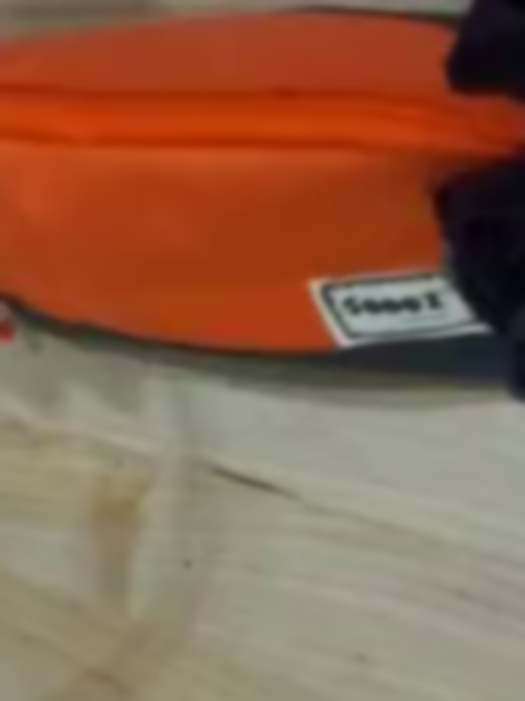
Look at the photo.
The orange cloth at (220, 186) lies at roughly 8.6 inches from the camera.
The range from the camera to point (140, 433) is 13.0 inches.
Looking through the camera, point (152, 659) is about 12.2 inches away.
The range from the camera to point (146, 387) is 13.1 inches.
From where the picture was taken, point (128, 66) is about 9.2 inches away.
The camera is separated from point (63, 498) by 13.5 inches.
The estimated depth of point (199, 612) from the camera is 12.0 inches.
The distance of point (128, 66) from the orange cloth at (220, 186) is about 1.4 inches.
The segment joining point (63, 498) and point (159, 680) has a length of 2.6 inches.
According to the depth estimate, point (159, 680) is 12.1 inches from the camera.
